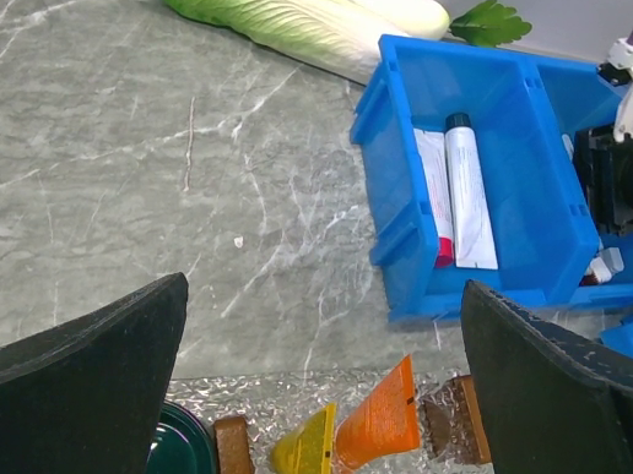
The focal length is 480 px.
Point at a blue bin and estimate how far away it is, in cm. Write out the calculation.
Location: (521, 99)
Edge pixels: (523, 53), (540, 306)
Size in pixels = √((540 − 523)² + (306 − 53)²) = 254 px
Physical size ≈ 24.3 cm
Distance from the camera = focal length × physical size / size in pixels = 480 × 24.3 / 254 = 45.9 cm
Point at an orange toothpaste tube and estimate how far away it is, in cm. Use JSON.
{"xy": [383, 428], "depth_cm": 25.9}
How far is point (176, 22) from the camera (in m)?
0.501
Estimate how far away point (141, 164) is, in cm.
42.6
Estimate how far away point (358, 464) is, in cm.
30.5
